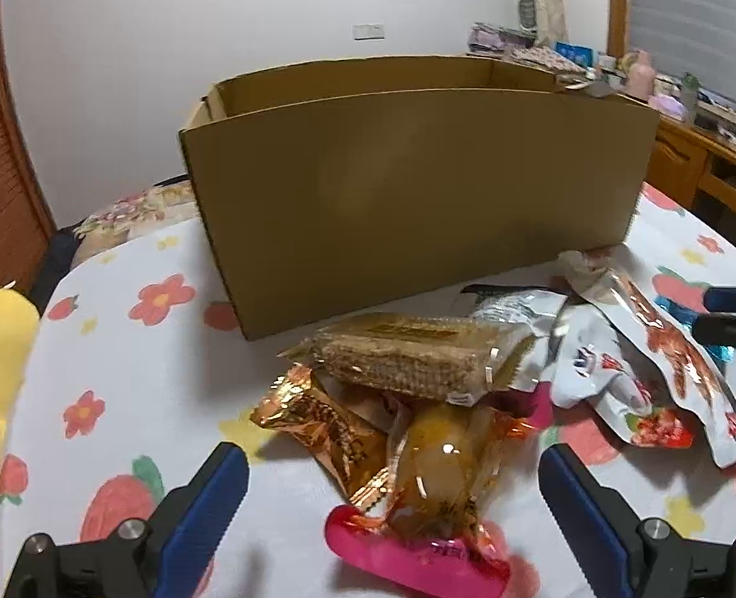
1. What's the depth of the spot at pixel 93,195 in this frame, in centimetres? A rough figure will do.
approx. 164 cm
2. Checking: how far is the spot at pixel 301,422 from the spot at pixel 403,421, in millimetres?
approx. 42 mm
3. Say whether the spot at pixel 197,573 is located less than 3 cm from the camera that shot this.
no
